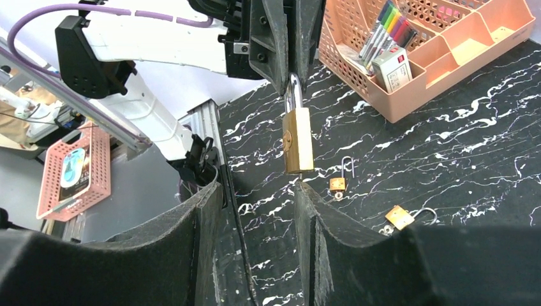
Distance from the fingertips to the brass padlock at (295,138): 4.4 cm.
